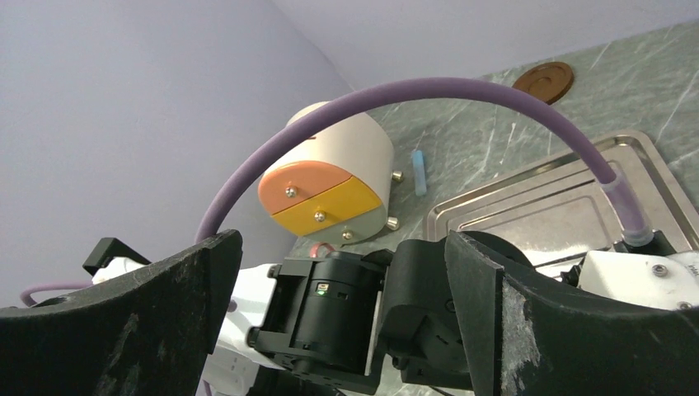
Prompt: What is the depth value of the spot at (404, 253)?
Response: It's 17.7 cm away.

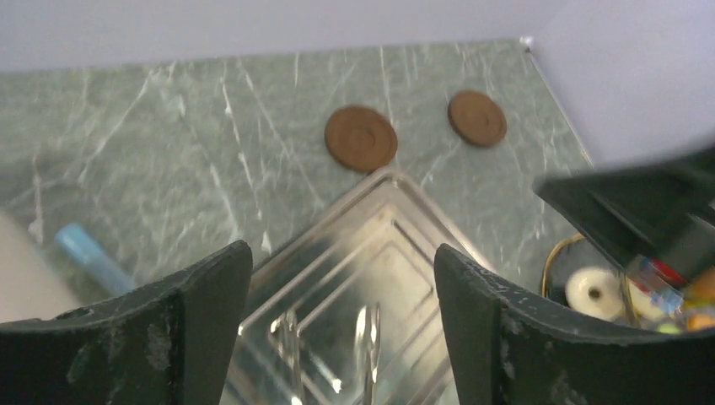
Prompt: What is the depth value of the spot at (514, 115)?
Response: It's 66.0 cm away.

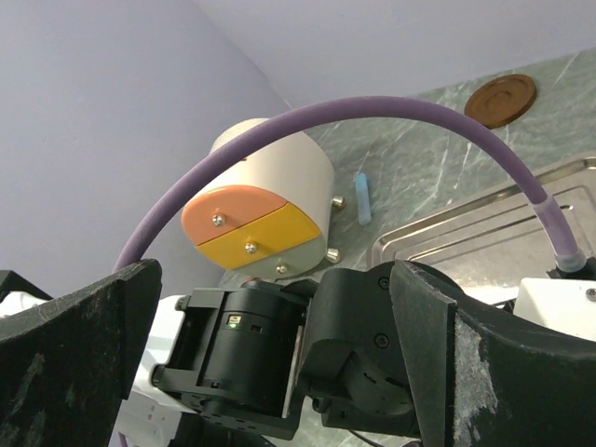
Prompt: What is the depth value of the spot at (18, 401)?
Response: It's 7.2 cm away.

